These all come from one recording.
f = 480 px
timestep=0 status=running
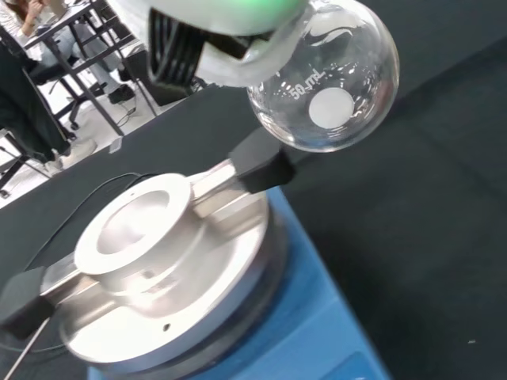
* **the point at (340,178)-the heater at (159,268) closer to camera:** The heater at (159,268).
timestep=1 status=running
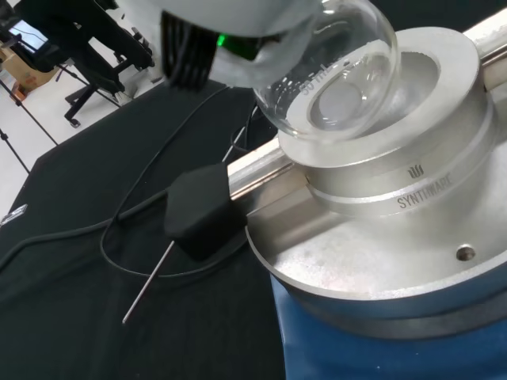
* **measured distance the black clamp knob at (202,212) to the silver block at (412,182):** 8.1 cm.
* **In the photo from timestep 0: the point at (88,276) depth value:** 26.2 cm.
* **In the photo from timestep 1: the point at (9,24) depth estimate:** 278.4 cm.
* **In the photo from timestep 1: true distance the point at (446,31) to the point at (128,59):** 296.3 cm.
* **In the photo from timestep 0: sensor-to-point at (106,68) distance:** 348.9 cm.
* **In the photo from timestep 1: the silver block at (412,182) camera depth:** 16.3 cm.
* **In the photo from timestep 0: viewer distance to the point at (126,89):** 347.2 cm.
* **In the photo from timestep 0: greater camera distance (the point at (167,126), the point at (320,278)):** The point at (167,126).
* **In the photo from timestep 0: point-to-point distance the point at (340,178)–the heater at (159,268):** 21.0 cm.
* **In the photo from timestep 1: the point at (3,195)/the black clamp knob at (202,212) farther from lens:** The point at (3,195).
